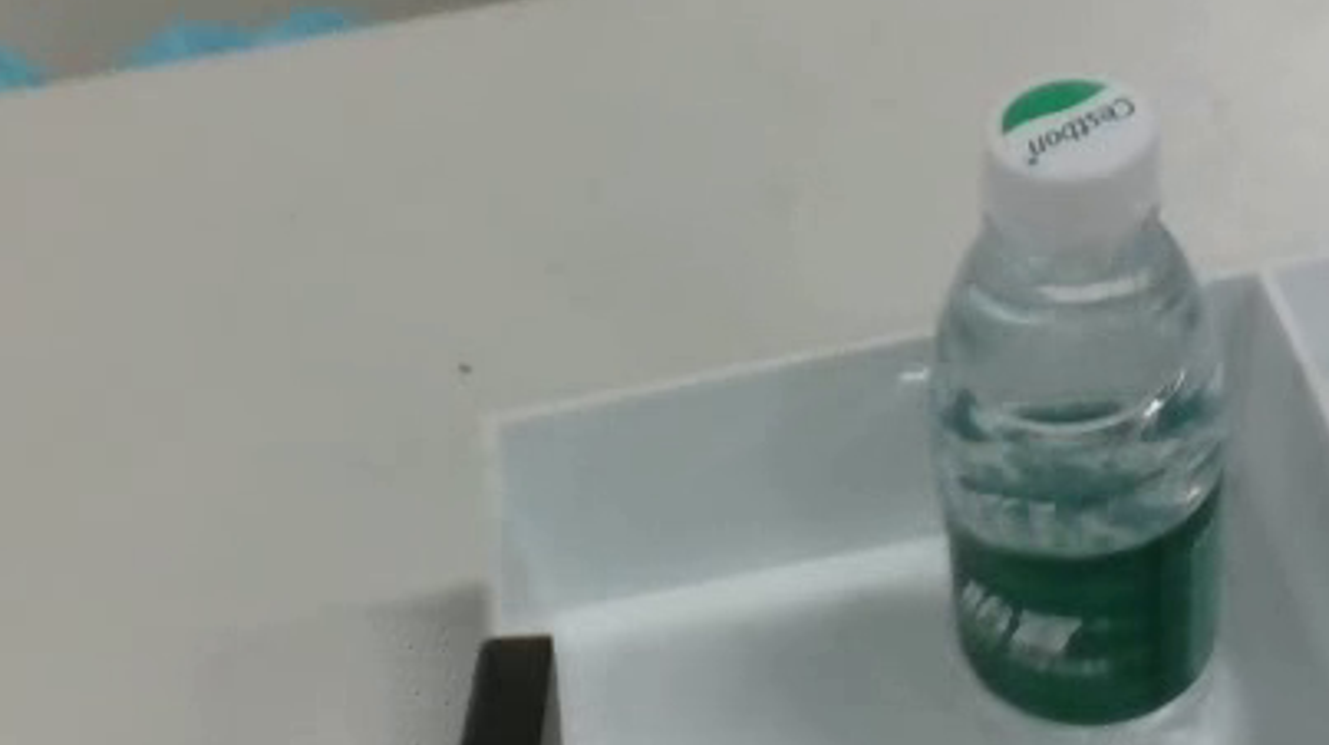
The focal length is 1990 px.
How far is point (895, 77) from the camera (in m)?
0.674
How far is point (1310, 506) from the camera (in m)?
0.452
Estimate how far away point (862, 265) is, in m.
0.606
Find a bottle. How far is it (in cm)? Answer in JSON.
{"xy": [1080, 367], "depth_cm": 37.5}
